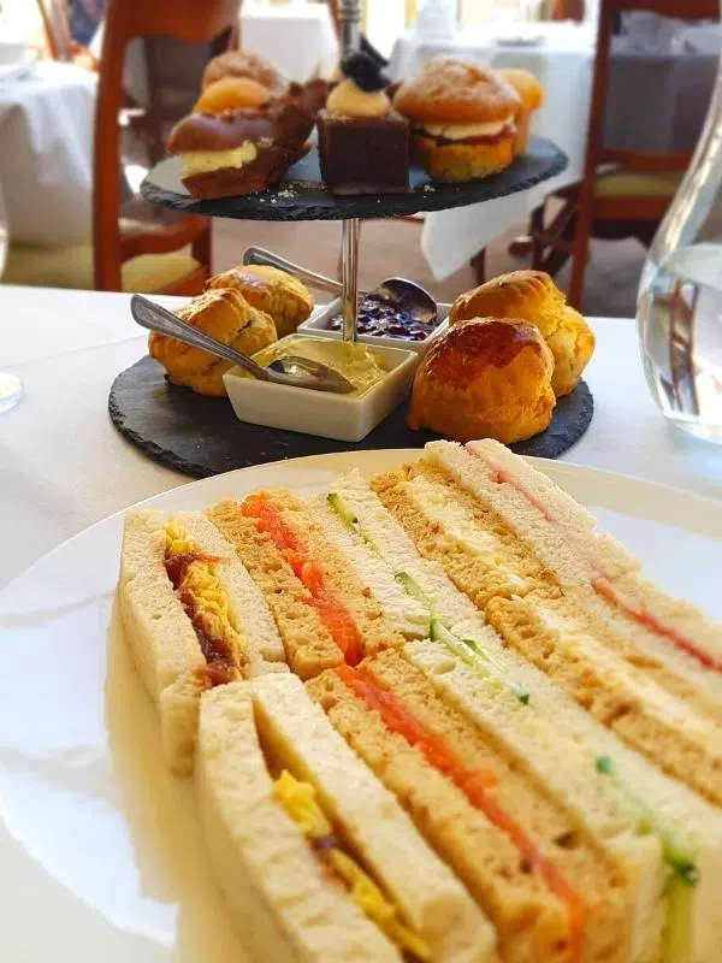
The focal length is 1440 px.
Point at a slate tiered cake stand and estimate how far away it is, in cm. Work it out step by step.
Position in the image: (308, 199)
Endpoints: (131, 441), (546, 141)
Apparent size = √((546 - 131)² + (441 - 141)²) = 512 px
True size ≈ 26.6 cm
Distance from the camera = focal length · true size / apparent size = 1440 · 26.6 / 512 = 74.8 cm
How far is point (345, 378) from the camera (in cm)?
74.2
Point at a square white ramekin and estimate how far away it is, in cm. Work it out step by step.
Position in the image: (324, 403)
Endpoints: (235, 408), (408, 389)
Apparent size = √((408 - 235)² + (408 - 389)²) = 174 px
True size ≈ 9.0 cm
Distance from the camera = focal length · true size / apparent size = 1440 · 9.0 / 174 = 74.5 cm
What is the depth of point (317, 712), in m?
0.541
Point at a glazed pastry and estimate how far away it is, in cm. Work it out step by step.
Position in the image: (240, 147)
Endpoints: (182, 165), (312, 126)
Apparent size = √((312 - 182)² + (165 - 126)²) = 136 px
True size ≈ 7.1 cm
Distance from the camera = focal length · true size / apparent size = 1440 · 7.1 / 136 = 75.2 cm
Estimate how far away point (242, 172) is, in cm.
73.9
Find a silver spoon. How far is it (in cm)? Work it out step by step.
Position in the image: (214, 347)
Endpoints: (130, 311), (351, 390)
Apparent size = √((351 - 130)² + (390 - 311)²) = 235 px
True size ≈ 12.2 cm
Distance from the camera = focal length · true size / apparent size = 1440 · 12.2 / 235 = 74.8 cm
